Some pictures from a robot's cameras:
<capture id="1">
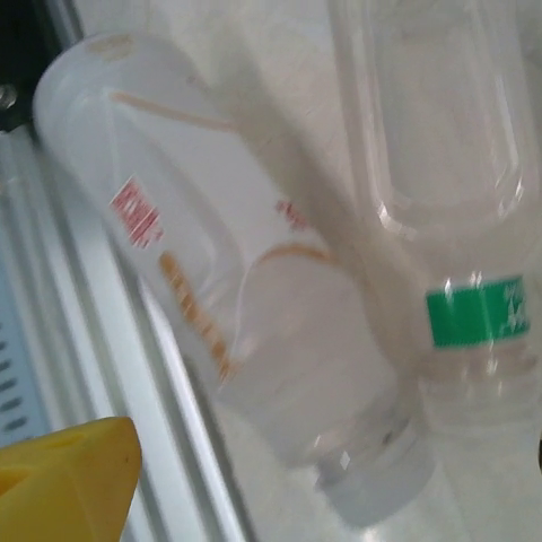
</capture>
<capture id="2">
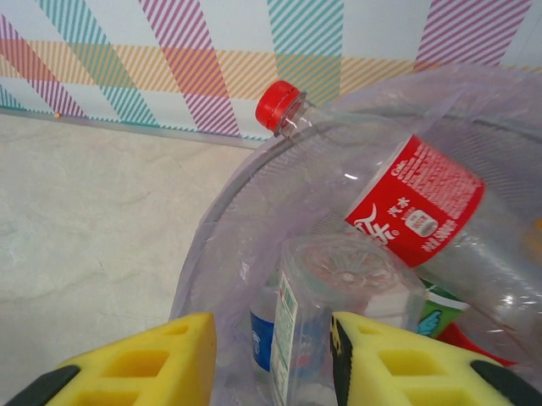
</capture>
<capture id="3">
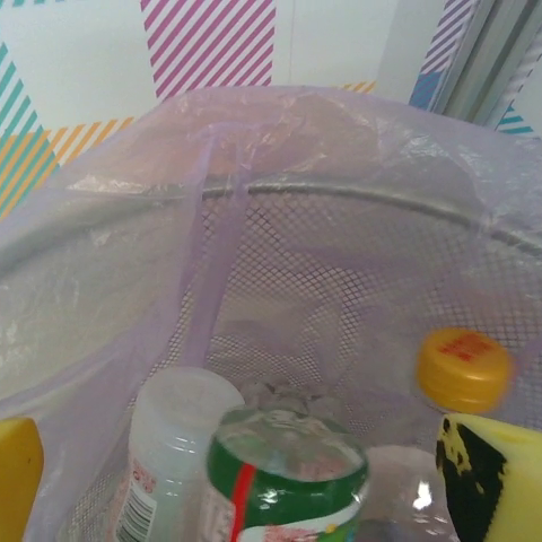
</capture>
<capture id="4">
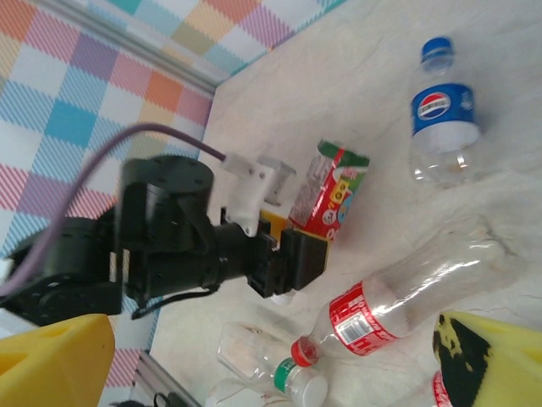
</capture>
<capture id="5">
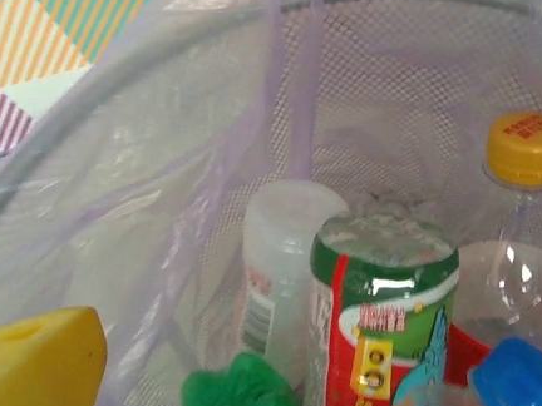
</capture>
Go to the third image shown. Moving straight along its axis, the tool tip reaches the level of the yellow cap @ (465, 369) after 45 millimeters.
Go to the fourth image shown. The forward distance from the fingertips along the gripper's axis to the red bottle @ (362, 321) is 154 millimeters.
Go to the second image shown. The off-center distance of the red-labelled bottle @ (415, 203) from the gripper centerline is 69 millimeters right.
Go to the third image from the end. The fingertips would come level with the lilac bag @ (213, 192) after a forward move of 64 millimeters.
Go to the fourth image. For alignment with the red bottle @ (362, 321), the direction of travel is right.
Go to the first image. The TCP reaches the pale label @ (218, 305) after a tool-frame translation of 37 millimeters left, 1 millimeter up and 53 millimeters forward.
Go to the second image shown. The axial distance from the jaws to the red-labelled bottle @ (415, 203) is 74 millimeters.
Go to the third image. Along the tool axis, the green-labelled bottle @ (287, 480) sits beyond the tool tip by 37 millimeters.
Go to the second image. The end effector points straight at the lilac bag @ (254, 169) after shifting 10 millimeters left and 2 millimeters up.
